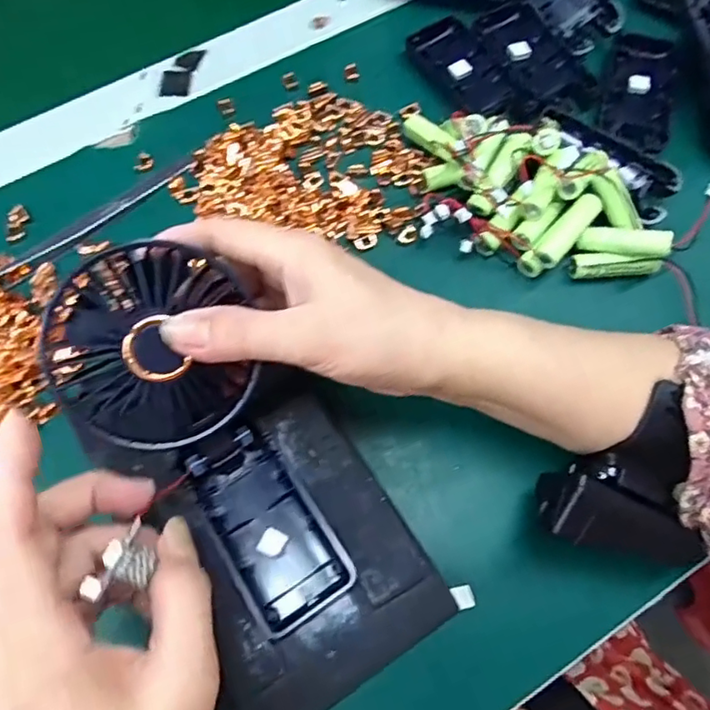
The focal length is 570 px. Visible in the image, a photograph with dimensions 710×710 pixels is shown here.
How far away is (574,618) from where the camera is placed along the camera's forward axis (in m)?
0.283

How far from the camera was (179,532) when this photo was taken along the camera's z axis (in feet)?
0.748

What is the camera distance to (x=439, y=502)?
30.2cm

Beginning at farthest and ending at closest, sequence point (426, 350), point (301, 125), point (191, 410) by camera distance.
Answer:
point (301, 125)
point (191, 410)
point (426, 350)

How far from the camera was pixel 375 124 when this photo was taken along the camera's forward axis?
379 mm

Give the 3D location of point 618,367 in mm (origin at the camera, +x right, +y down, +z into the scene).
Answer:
(116, 6, 251)

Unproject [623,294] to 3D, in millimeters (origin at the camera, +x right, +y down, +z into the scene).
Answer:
(168, -38, 359)

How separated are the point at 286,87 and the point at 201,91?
0.190 ft

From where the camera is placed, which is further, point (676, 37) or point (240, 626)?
point (676, 37)

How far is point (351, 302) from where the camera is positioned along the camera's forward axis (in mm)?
235

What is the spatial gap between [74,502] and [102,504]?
0.037 ft

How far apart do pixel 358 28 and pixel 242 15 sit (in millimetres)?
143

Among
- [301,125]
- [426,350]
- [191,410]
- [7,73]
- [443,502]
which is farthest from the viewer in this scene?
[7,73]

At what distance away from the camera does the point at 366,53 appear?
401mm

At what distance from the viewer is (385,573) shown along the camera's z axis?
0.255 m

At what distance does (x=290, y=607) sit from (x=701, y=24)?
1.385ft

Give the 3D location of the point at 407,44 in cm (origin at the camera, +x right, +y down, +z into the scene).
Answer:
(3.6, -21.2, 39.1)

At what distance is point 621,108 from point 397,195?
16.7 centimetres

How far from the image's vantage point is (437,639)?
28.7cm

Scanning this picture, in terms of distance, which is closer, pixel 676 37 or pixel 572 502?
pixel 572 502

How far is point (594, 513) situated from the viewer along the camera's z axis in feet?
0.837

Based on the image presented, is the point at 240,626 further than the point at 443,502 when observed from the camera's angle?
No

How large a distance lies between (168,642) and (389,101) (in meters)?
0.341
